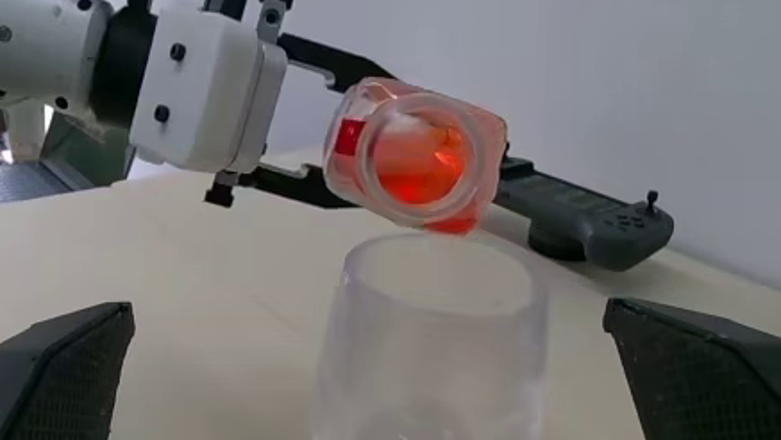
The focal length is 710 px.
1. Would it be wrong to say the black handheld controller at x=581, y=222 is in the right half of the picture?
no
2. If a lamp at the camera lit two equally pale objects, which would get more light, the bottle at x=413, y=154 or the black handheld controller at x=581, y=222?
the bottle
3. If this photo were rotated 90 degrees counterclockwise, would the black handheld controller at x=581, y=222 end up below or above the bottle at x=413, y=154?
above
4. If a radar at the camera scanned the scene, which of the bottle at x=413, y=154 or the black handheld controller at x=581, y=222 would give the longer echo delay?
the black handheld controller
